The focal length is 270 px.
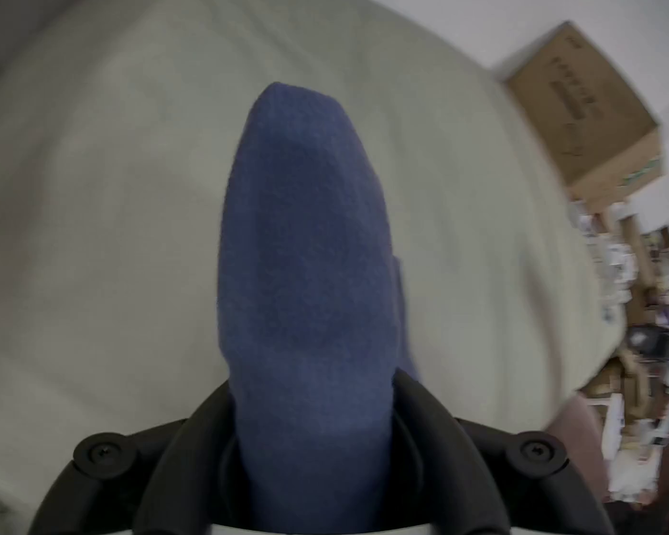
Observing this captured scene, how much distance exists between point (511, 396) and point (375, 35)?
751 mm

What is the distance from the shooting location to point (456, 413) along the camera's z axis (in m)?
0.251

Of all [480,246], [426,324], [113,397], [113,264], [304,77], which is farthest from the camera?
[480,246]

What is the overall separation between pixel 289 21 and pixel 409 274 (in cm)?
48.5

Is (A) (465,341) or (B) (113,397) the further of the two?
(A) (465,341)

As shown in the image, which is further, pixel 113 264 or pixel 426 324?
pixel 426 324

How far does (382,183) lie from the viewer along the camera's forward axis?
0.982 feet

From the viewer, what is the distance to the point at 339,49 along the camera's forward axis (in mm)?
374

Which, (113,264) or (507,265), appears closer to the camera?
(113,264)

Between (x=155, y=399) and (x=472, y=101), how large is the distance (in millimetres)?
842

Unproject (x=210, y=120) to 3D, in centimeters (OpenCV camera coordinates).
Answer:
(-12.6, -14.7, 22.8)

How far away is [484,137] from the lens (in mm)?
505

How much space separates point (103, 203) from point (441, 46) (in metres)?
1.088

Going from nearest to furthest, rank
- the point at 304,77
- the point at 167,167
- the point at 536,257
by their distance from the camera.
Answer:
the point at 167,167 < the point at 304,77 < the point at 536,257

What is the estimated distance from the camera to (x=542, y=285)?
1.367 feet

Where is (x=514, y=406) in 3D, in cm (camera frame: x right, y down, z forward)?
(24.9, 19.9, 29.5)

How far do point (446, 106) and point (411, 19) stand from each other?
0.565 meters

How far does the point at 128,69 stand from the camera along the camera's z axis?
0.196 meters

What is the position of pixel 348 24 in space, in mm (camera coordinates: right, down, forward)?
(40, -535, 439)

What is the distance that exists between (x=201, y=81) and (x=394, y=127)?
26.9cm

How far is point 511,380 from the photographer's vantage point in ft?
0.998

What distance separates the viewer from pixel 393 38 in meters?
0.513

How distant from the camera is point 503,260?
1.214ft
